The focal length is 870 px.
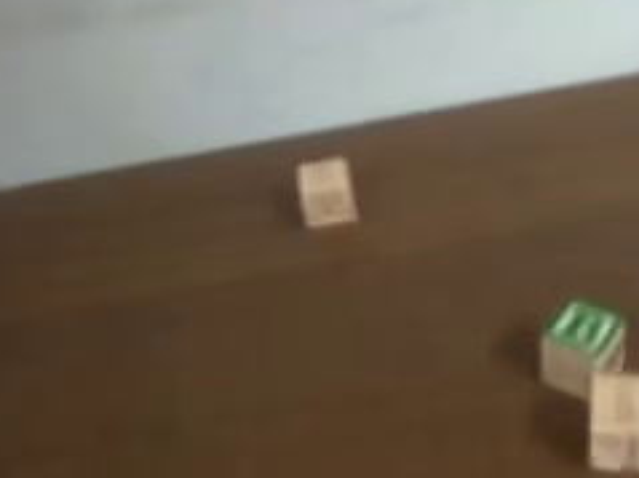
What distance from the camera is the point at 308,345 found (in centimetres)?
47.3

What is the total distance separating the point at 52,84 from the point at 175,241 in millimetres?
150

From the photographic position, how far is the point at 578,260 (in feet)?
1.586

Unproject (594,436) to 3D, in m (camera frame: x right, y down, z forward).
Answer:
(0.116, 0.083, 0.366)

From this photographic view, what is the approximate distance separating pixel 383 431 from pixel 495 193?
19.3cm

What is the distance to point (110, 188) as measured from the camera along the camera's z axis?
637mm

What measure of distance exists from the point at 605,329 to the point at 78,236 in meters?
0.354

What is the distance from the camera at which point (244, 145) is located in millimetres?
650

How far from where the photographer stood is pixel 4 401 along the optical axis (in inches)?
19.03

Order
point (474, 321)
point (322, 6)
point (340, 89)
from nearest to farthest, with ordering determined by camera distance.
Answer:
point (474, 321), point (322, 6), point (340, 89)

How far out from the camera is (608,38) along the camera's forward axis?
2.011ft

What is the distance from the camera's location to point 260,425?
1.433 feet

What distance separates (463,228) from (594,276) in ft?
0.287

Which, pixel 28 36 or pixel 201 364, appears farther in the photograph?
pixel 28 36

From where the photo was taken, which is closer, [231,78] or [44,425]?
[44,425]

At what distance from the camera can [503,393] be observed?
1.385 ft

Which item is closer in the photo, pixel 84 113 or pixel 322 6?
pixel 322 6

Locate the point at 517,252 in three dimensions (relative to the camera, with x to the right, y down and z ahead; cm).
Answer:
(11.5, 0.7, 49.9)

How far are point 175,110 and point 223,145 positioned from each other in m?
0.045

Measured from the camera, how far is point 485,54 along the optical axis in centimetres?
61.5

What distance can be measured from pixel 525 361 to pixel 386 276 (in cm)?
10.2

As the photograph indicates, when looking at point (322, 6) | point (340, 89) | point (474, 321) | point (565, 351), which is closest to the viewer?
point (565, 351)

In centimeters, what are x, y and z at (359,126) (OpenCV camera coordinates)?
(3.1, -8.4, 64.1)
